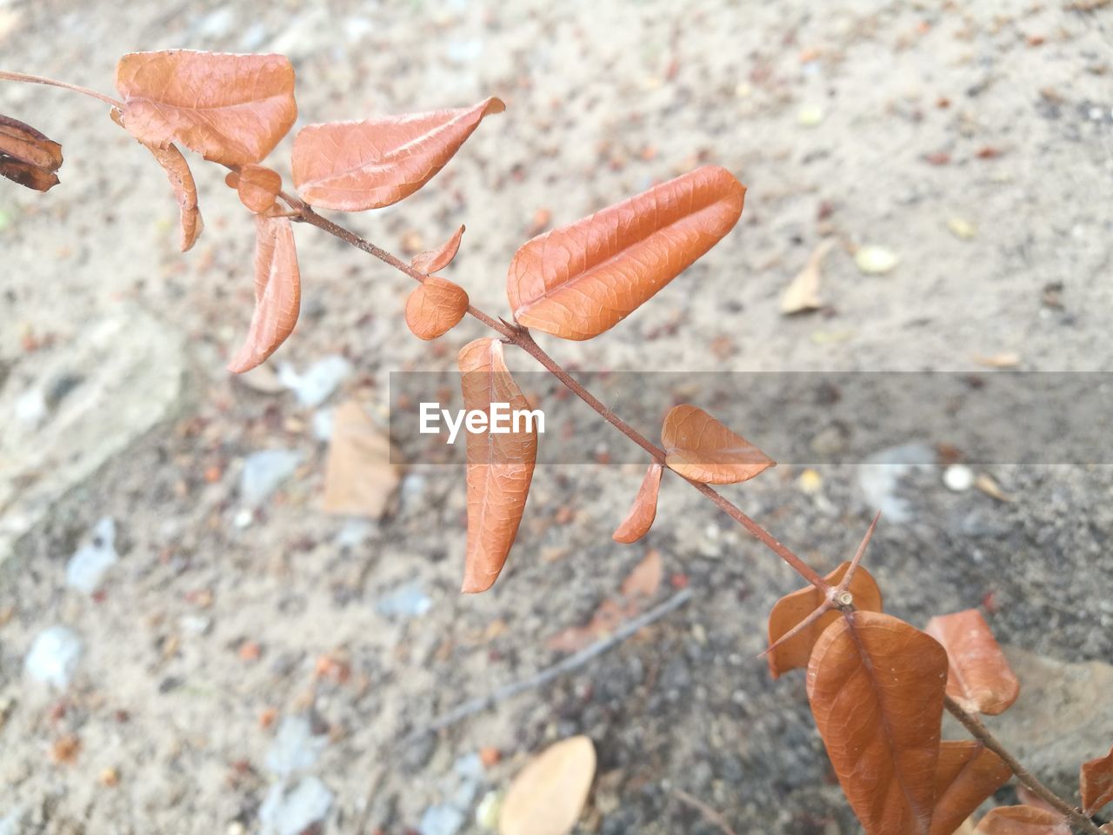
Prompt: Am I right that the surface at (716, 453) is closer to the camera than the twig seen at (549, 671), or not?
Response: Yes.

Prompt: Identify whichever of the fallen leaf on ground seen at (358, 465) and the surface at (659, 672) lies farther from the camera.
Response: The fallen leaf on ground seen at (358, 465).

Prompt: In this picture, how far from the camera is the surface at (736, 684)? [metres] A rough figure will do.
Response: Approx. 0.23m.

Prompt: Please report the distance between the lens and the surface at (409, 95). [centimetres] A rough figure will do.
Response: Approx. 41cm.

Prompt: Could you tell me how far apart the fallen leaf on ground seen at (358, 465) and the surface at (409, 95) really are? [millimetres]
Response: Approx. 178mm.

